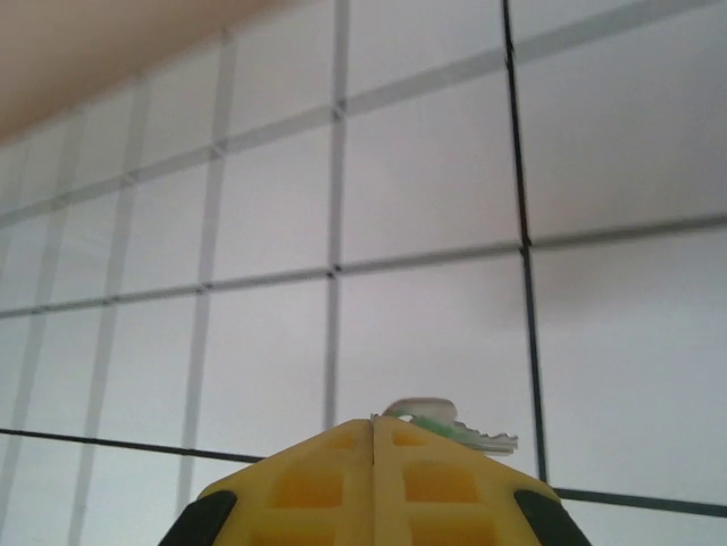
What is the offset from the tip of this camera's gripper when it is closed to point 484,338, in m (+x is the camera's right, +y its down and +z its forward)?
(0.052, -0.007, 0.107)

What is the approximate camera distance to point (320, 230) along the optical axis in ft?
0.844

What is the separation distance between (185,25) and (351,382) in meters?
0.318

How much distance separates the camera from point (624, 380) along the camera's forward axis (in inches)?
6.73

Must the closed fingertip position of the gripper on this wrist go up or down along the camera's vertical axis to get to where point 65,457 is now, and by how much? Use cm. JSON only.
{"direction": "down", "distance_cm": 9.7}

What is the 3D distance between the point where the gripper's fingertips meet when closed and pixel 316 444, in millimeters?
18

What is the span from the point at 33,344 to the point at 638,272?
44.3 cm

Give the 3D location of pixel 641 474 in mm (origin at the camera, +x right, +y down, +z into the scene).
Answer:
(101, 72, 162)

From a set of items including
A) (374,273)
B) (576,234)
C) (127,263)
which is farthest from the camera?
(127,263)

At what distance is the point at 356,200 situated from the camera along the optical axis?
0.250 meters

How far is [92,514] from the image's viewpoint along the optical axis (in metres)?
0.296

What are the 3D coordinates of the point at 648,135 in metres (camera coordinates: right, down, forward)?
(0.119, -0.059, 0.186)

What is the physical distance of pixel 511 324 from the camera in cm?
19.5

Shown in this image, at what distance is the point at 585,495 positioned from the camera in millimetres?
168

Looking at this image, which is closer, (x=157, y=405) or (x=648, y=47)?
(x=648, y=47)

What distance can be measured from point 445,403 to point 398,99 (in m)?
0.165

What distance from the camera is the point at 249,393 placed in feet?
0.839

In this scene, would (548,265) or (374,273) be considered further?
(374,273)

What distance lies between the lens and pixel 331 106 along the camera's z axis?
0.275 metres

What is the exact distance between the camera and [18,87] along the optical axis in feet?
1.443

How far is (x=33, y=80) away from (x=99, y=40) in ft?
0.344

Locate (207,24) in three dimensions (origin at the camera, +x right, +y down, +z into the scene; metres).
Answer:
(-0.123, -0.200, 0.352)

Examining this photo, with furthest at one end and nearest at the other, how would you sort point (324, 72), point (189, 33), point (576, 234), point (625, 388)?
point (189, 33) → point (324, 72) → point (576, 234) → point (625, 388)

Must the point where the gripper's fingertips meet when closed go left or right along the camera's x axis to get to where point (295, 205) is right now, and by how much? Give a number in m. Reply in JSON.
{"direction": "left", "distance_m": 0.043}

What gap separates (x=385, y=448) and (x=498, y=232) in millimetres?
152

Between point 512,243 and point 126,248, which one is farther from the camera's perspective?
point 126,248

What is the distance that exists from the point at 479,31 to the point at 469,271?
0.428 feet
